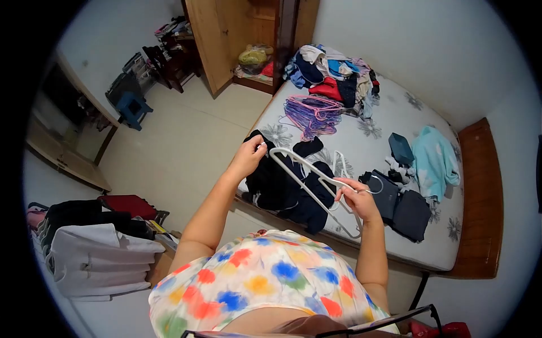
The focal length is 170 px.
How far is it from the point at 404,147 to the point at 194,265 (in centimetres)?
146.8

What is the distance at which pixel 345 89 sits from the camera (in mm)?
1105

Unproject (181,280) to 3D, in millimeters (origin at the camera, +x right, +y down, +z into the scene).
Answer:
(-162, 163, 191)

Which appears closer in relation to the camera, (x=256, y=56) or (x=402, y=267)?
(x=402, y=267)

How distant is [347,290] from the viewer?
24.5cm

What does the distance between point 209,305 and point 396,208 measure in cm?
115.6

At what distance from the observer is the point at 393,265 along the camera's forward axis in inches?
43.35

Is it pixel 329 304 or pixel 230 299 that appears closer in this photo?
pixel 230 299

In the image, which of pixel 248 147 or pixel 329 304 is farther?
pixel 248 147

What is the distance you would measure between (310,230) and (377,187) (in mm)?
490

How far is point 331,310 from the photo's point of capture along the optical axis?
0.196m

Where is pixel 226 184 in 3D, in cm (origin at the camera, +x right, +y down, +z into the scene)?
(-14.2, 2.4, 39.0)

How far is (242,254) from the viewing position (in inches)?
11.11

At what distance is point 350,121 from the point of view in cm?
123.9

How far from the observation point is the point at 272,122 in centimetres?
118.5

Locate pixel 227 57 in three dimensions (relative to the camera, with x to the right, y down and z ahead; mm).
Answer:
(-621, -1220, 1420)

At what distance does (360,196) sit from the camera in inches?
15.14

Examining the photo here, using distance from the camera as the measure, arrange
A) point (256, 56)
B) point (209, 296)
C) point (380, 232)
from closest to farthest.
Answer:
point (209, 296)
point (380, 232)
point (256, 56)

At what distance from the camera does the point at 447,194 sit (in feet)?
3.238

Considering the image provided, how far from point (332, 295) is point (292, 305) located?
7.8 cm

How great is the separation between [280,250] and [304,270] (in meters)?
0.061

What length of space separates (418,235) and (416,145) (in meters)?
0.723

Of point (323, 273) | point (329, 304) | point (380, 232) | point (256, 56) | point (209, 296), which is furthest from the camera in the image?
point (256, 56)
